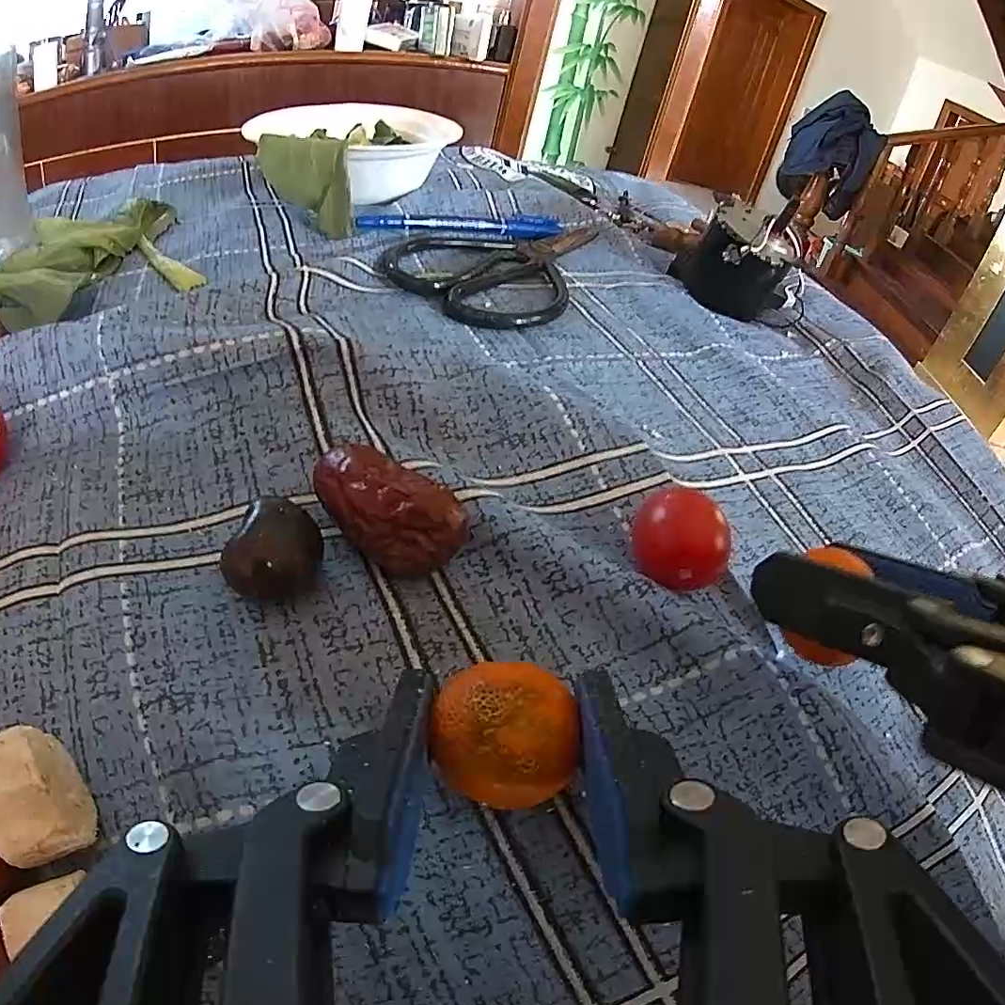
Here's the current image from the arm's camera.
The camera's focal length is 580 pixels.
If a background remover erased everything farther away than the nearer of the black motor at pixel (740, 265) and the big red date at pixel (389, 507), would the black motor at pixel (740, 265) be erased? yes
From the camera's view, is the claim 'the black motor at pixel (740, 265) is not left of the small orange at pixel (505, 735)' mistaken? no
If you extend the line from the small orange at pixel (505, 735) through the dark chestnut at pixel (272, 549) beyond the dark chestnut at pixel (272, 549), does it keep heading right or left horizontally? left
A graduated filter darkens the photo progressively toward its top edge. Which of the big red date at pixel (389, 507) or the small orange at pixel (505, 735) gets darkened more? the big red date
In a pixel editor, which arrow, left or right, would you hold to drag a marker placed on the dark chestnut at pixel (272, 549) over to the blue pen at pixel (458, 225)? right
